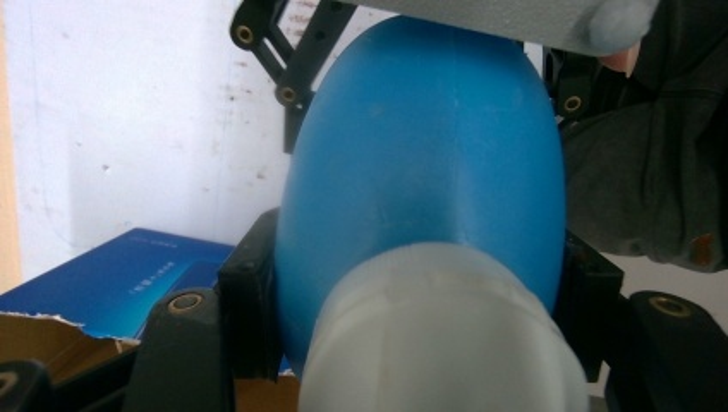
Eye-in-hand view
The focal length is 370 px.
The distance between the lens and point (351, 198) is 70 millimeters.
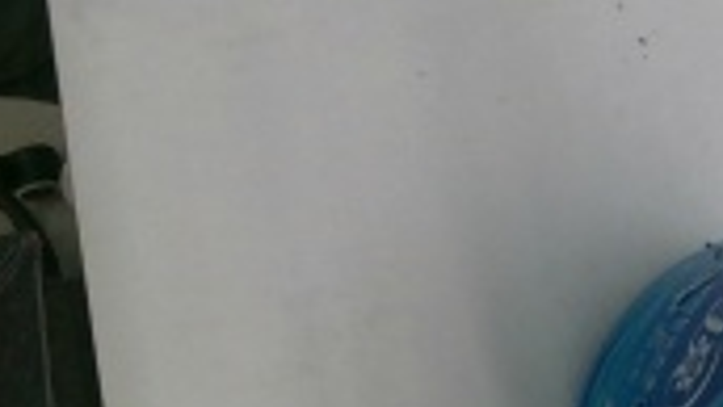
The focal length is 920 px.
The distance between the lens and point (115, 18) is 297 millimeters.
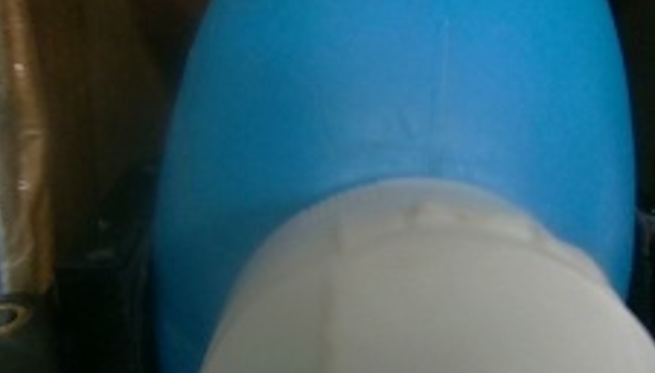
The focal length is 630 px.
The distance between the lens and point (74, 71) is 93 millimeters.
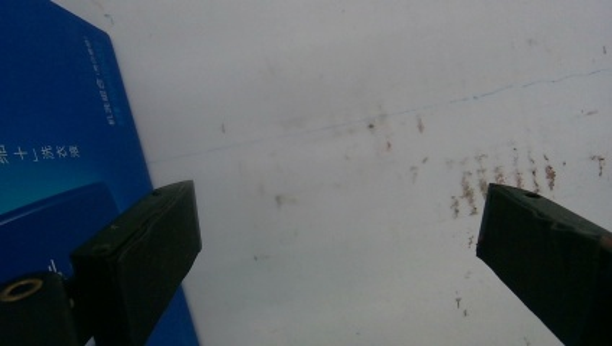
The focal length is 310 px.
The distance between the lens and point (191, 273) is 212 millimeters.
